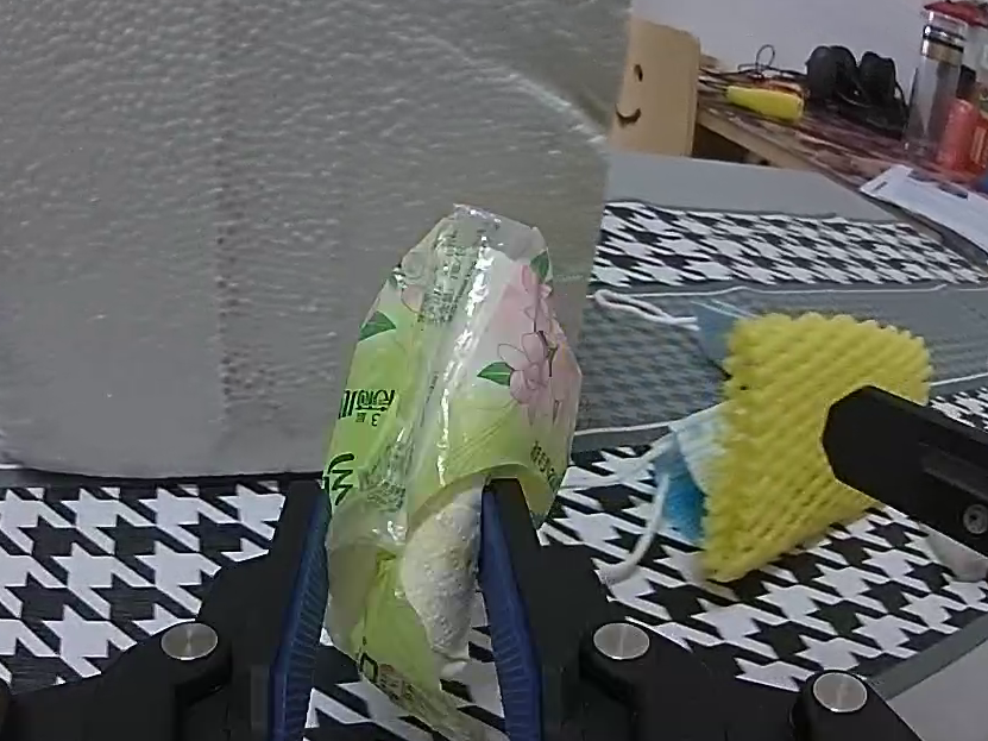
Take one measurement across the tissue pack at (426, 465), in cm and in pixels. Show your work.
Physical size ≈ 4.1 cm
Endpoints: (331, 437), (551, 503)
Size in pixels = √((551 − 331)² + (503 − 437)²) = 230 px
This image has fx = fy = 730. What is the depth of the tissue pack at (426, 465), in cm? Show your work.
Distance = focal length × physical size ÷ size in pixels = 730 × 4.1 ÷ 230 = 13.0 cm
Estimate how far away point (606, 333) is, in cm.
32.5
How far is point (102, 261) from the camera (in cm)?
17.6
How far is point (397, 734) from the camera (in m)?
0.147
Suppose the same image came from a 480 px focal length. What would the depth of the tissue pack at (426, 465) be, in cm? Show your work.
Distance = focal length × physical size ÷ size in pixels = 480 × 4.1 ÷ 230 = 8.6 cm
